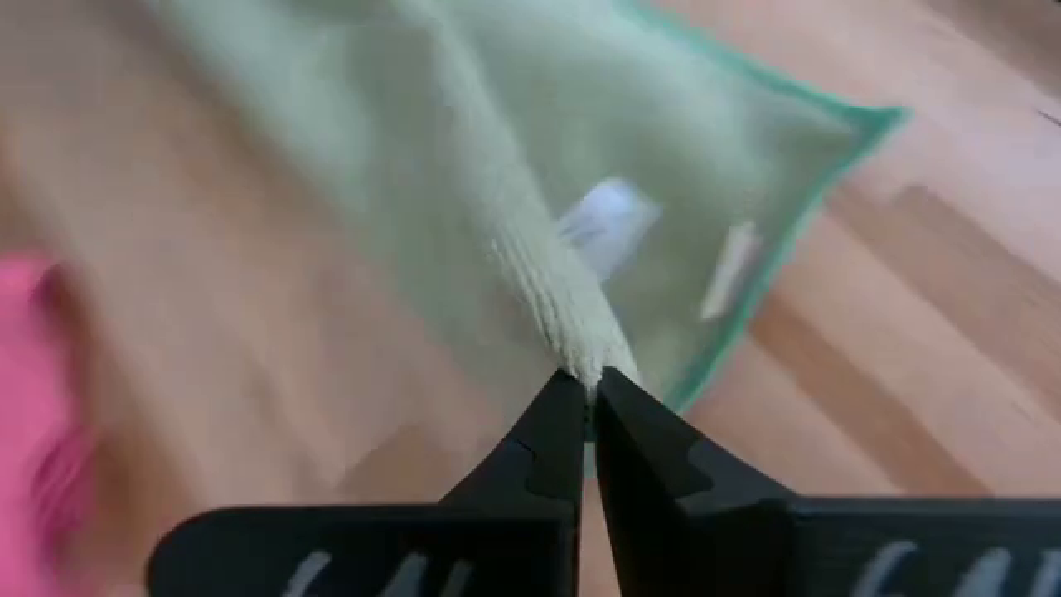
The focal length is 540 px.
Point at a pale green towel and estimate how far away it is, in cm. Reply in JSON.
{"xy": [458, 110], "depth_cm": 19.5}
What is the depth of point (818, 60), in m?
0.178
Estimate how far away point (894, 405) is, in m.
0.155
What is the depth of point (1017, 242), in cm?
15.7
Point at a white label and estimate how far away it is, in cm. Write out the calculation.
Pixel: (605, 224)
Opposite edges: (580, 253), (639, 193)
Span in pixels = √((639 − 580)² + (253 − 193)²) = 84 px
Real span ≈ 2.8 cm
Distance = focal length × real span / span in pixels = 540 × 2.8 / 84 = 18.0 cm
